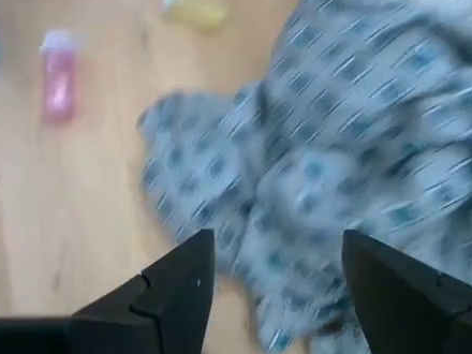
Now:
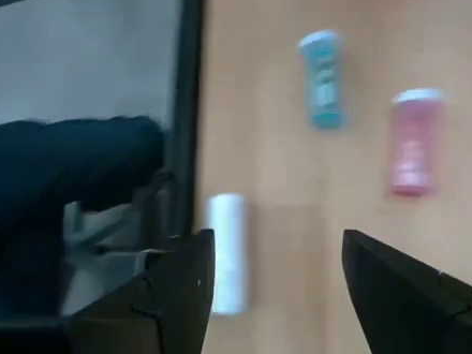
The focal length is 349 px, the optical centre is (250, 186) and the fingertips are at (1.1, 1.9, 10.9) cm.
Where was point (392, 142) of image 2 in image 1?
[43, 80]
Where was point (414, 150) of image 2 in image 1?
[62, 87]
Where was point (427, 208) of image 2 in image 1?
[76, 131]
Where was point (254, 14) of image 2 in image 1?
out of view
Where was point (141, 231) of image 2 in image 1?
out of view
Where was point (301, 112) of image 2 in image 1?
out of view
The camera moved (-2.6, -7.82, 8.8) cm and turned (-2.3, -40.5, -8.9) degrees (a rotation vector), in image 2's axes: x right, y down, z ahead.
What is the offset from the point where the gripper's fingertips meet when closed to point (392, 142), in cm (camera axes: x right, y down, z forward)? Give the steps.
Same point in image 1: (43, 80)
Lens distortion: small
Corrected for the turn = (43, 80) rotated by (2.3, 40.5, 8.9) degrees = (326, 68)
Parallax in y = 68 - 142 = -74 px
Pixels from centre = 68 - 186 = -118 px
Depth = (focal length * move down - pixels from centre * move ahead) / parallax = (349 * (-7.82) - (-118) * 8.8) / (-74) = (-2729.18 - (-1038.4)) / (-74) = -1690.78 / (-74) = 22.8 cm
Right of the camera = (x - centre x) * depth / focal length = (392 - 250) * 22.8 / 349 = 9.3 cm
Down from the camera = (y - centre y) * depth / focal length = (142 - 186) * 22.8 / 349 = -2.9 cm
From the fingertips = (right, down, depth) - fingertips = (9.3, -2.9, 22.8) - (1.1, 1.9, 10.9) = (8.2, -4.8, 11.9) cm
Between the fingers? no
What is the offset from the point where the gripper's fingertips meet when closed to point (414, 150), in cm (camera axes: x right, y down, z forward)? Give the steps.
Same point in image 1: (62, 87)
Lens distortion: small
Corrected for the turn = (62, 87) rotated by (2.3, 40.5, 8.9) degrees = (341, 74)
Parallax in y = 74 - 150 = -76 px
Pixels from centre = 74 - 186 = -112 px
Depth = (focal length * move down - pixels from centre * move ahead) / parallax = (349 * (-7.82) - (-112) * 8.8) / (-76) = (-2729.18 - (-985.6)) / (-76) = -1743.58 / (-76) = 22.9 cm
Right of the camera = (x - centre x) * depth / focal length = (414 - 250) * 22.9 / 349 = 10.8 cm
Down from the camera = (y - centre y) * depth / focal length = (150 - 186) * 22.9 / 349 = -2.4 cm
From the fingertips = (right, down, depth) - fingertips = (10.8, -2.4, 22.9) - (1.1, 1.9, 10.9) = (9.7, -4.3, 12.0) cm
Between the fingers? no
